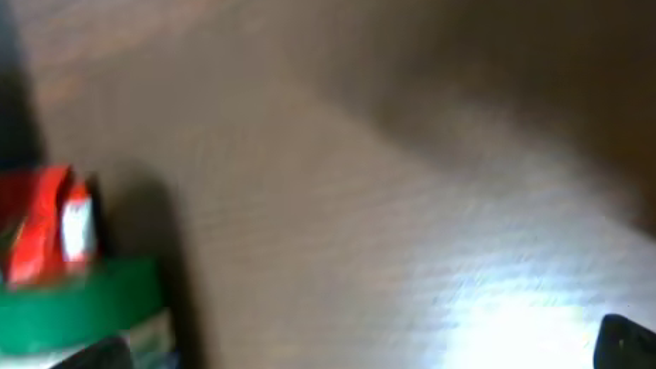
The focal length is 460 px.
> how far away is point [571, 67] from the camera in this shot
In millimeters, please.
Its depth is about 121 mm.
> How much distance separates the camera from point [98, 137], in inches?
That's 9.2 in.
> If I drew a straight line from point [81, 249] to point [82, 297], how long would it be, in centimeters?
About 6.9 cm, straight-line.
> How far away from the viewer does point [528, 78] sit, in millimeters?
It's roughly 127 mm from the lens.
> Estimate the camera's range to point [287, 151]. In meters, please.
0.174 m, roughly.
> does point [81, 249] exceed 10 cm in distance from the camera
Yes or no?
Yes
